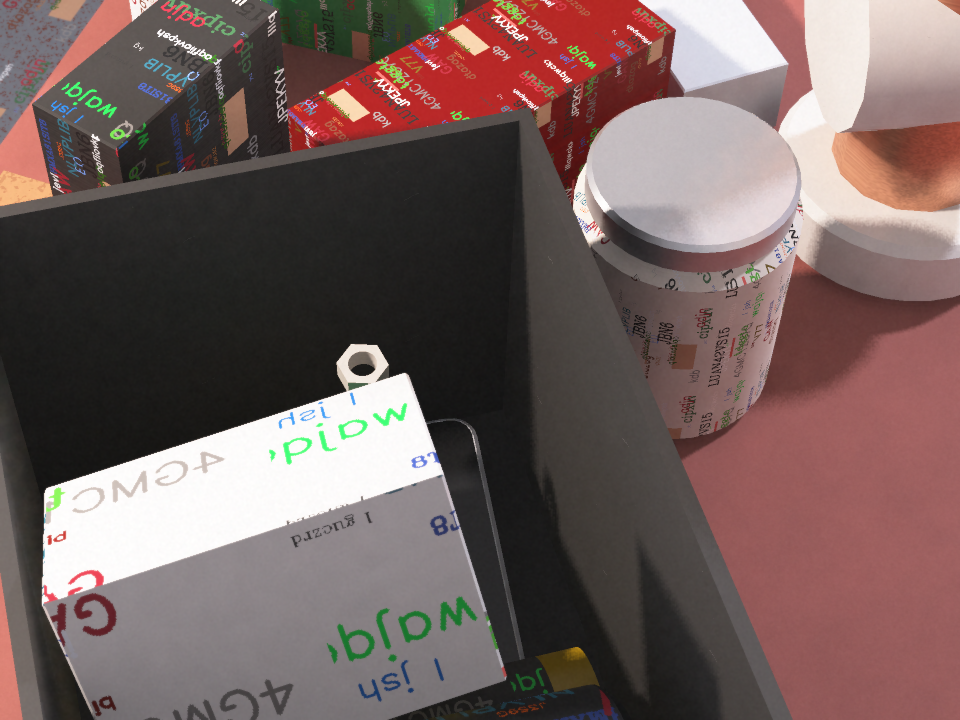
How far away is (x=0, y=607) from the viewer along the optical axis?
0.718m

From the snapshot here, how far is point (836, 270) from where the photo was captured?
2.691ft

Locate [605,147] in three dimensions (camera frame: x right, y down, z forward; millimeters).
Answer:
(48, -81, 712)

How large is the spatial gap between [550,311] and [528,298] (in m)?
0.031

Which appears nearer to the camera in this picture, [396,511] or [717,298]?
[396,511]

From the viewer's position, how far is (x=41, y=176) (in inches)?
33.80

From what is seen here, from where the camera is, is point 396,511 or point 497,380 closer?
point 396,511

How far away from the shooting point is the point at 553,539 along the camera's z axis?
0.735m

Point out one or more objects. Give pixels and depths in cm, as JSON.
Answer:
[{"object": "jar", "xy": [694, 249], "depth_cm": 68.3}]

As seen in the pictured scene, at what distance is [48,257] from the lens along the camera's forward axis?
0.635 m

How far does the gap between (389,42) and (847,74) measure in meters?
0.242

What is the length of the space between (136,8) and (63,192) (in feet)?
0.597

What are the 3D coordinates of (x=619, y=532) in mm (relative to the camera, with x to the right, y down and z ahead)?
(47, 58, 630)

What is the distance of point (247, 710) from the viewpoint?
20.93 inches

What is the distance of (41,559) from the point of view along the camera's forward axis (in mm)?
651

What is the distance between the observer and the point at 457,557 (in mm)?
522

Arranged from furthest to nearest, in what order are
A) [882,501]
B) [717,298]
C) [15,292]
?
[882,501] → [717,298] → [15,292]

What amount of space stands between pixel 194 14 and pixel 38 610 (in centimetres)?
22.0
